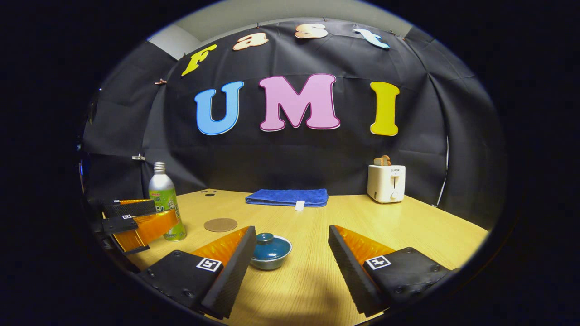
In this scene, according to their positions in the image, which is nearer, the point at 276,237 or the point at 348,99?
the point at 276,237

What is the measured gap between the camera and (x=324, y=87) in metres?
0.581

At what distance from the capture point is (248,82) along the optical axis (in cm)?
62.0

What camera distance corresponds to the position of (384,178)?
47.0cm

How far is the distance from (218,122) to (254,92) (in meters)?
0.265

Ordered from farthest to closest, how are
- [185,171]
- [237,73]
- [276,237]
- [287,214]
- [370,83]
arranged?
[185,171], [237,73], [370,83], [287,214], [276,237]

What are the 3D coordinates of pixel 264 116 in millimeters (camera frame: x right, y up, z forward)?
(-131, 281, 667)

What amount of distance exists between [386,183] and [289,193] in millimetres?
440

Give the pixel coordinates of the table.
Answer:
[430,231]

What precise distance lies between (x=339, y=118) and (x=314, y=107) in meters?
0.127

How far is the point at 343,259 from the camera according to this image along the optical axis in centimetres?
8.5

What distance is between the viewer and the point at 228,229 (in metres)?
0.323

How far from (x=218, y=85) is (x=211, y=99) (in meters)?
0.105

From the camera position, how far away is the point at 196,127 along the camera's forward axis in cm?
70.6

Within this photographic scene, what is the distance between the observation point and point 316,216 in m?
0.441

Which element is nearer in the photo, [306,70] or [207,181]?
[306,70]

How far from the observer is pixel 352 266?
6.7cm

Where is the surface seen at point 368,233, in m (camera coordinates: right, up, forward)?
(0.188, -0.184, 0.280)
